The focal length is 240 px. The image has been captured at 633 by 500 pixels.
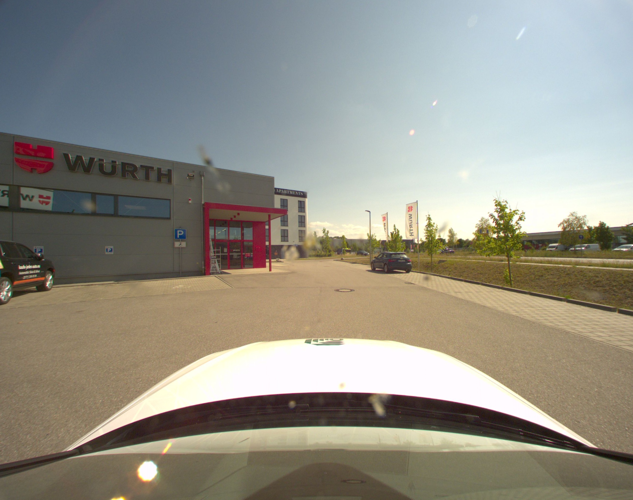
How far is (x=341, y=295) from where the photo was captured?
313 inches

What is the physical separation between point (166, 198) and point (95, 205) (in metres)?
3.13

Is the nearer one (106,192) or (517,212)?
(106,192)

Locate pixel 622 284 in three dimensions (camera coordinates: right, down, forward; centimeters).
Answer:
(1424, 167, 1120)

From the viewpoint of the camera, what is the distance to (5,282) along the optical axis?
7080 mm

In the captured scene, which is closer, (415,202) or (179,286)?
(179,286)

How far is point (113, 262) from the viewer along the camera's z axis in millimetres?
12319

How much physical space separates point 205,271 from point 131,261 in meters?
3.61

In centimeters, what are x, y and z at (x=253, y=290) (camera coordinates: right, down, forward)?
(-258, 158, 911)

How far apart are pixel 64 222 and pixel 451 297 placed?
17.0 meters

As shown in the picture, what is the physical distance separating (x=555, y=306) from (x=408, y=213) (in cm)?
2112

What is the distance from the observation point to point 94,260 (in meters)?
11.9

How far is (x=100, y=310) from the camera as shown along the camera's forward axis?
6130mm

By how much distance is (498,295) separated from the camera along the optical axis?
7.64 metres

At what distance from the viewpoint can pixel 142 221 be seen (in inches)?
510

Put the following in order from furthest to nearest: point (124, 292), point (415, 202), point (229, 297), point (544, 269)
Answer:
point (415, 202), point (544, 269), point (124, 292), point (229, 297)

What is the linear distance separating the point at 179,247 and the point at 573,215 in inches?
2001

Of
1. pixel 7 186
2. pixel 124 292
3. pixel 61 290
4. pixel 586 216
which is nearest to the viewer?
pixel 124 292

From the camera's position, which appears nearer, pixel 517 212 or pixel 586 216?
pixel 517 212

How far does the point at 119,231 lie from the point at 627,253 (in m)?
51.3

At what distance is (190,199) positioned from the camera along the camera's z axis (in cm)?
1420

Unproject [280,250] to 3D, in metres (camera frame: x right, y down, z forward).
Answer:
(-8.30, 0.29, 48.80)

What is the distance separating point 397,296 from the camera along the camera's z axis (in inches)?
303
